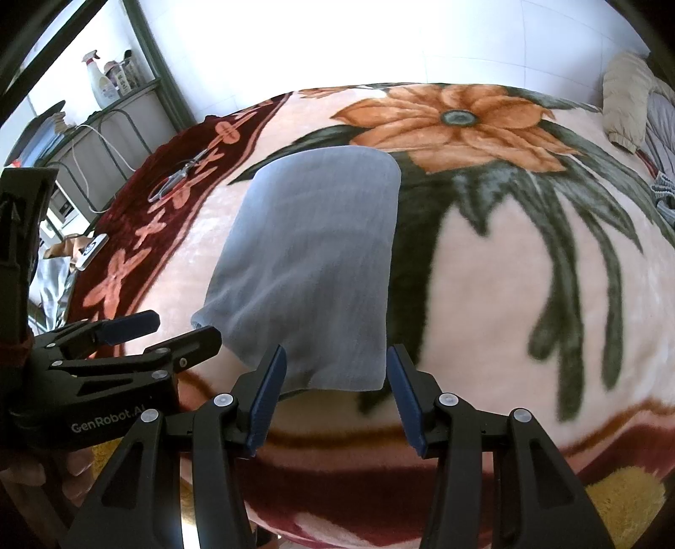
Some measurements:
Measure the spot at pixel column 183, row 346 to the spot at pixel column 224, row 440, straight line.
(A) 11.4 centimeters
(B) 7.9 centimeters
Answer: (B)
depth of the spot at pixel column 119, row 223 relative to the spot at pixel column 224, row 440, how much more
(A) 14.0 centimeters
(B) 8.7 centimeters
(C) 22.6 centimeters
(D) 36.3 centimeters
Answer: (D)
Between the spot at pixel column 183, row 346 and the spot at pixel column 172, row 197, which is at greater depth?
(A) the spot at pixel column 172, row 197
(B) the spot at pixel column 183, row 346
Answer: (A)
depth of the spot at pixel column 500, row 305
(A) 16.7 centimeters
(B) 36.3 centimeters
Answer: (A)
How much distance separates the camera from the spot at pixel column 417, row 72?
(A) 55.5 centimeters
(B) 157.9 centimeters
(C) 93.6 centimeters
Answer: (A)
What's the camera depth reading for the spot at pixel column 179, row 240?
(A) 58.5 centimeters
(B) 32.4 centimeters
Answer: (B)
